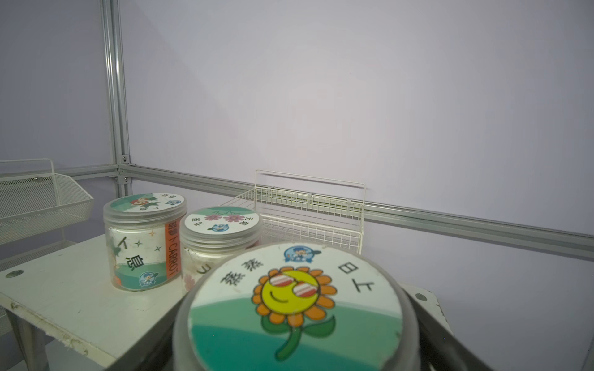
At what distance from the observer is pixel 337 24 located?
16.62 inches

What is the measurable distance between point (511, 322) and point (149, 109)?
99.8cm

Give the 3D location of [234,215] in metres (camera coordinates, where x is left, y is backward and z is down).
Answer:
(0.065, -0.230, 0.036)

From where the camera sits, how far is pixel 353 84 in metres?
0.430

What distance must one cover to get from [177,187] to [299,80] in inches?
18.05

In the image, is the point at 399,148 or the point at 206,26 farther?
the point at 206,26

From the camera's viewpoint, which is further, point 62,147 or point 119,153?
point 119,153

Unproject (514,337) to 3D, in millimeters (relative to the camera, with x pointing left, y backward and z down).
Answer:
(-444, -416, 292)

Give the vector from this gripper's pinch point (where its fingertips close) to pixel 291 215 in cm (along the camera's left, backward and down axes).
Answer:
(0.6, -42.2, 2.8)

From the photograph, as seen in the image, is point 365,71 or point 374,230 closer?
point 365,71

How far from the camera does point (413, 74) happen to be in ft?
1.298

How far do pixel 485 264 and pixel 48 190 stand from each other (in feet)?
3.252

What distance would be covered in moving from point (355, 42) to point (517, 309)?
0.586 meters

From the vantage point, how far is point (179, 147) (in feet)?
1.979

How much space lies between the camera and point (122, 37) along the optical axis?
1.999 feet

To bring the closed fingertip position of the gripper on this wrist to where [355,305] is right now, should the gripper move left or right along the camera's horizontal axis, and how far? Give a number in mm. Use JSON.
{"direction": "right", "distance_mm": 21}

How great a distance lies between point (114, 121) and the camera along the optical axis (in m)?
0.637

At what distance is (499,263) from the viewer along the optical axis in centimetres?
40.4

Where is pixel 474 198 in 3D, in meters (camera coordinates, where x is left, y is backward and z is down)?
(-0.347, -0.399, 0.032)

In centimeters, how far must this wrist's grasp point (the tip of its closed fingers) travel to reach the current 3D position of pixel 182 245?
14.6

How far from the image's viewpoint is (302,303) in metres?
0.072

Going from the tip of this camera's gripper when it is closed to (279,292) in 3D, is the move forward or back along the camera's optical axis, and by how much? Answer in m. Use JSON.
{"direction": "back", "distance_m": 0.018}

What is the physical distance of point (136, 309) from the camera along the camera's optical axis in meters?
0.210

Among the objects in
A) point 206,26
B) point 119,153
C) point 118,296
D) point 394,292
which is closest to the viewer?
point 394,292

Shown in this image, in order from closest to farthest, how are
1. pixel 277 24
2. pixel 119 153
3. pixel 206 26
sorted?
1. pixel 277 24
2. pixel 206 26
3. pixel 119 153

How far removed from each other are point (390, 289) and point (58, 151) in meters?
0.797

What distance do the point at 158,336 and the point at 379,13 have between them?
0.521 metres
